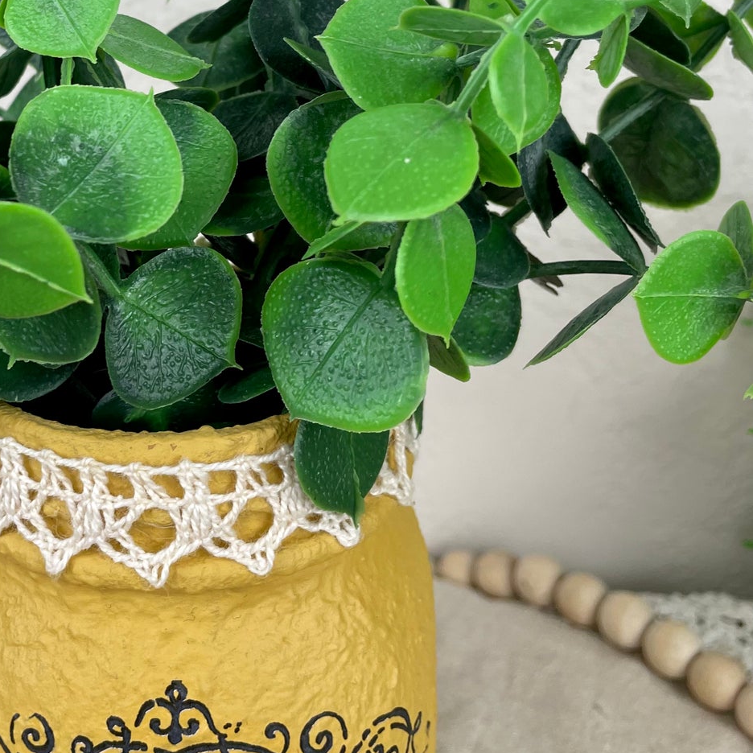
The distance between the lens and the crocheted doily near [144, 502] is 32.0 cm.
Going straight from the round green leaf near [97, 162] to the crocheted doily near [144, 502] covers 6.4 cm.
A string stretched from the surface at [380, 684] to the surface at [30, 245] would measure 12.6 cm.
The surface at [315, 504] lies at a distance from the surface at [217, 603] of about 2.5 cm.
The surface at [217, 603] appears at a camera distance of 33.3 cm.
